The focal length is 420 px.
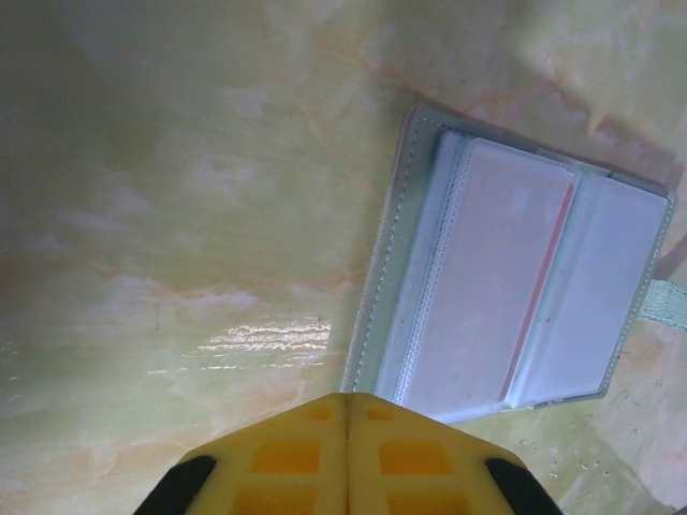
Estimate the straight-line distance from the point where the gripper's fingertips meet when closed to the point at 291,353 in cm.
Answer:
3.1

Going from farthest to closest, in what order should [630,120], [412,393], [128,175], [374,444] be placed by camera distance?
[630,120]
[412,393]
[128,175]
[374,444]

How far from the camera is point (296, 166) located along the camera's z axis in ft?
0.35

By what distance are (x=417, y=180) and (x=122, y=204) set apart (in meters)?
0.07

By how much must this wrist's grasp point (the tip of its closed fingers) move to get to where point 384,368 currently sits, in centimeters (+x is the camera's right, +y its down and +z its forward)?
(1.1, 0.4, 3.3)

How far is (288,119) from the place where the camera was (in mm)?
102

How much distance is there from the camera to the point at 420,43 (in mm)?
113

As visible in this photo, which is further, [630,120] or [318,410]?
[630,120]

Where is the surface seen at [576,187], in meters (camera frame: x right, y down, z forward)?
(0.081, -0.024, 0.146)

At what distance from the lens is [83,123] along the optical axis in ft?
0.27

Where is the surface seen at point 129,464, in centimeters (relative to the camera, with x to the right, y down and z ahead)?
(-5.5, 5.3, 10.8)

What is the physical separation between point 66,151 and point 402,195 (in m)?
0.08

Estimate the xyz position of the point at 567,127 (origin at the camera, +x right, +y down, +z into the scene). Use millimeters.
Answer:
(80, -47, 150)

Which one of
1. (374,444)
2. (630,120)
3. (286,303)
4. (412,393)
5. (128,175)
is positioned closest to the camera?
(374,444)

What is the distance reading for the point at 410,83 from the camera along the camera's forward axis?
0.376ft

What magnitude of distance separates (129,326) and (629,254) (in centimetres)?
19.2

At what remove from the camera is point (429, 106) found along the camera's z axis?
11.7 centimetres

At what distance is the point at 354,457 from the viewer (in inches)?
2.55

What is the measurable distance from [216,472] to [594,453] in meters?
0.26

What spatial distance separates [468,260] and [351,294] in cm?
3.8

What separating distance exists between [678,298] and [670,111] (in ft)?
0.29

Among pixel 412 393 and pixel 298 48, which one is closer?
pixel 298 48

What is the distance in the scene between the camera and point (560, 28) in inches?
5.31

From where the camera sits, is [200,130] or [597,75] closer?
[200,130]

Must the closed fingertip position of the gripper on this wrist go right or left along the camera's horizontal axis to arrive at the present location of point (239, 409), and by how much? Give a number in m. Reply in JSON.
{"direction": "left", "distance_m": 0.030}

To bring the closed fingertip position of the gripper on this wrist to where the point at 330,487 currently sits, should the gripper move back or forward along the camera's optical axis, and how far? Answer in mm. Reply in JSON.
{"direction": "back", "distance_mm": 38}

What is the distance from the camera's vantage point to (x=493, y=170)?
0.12m
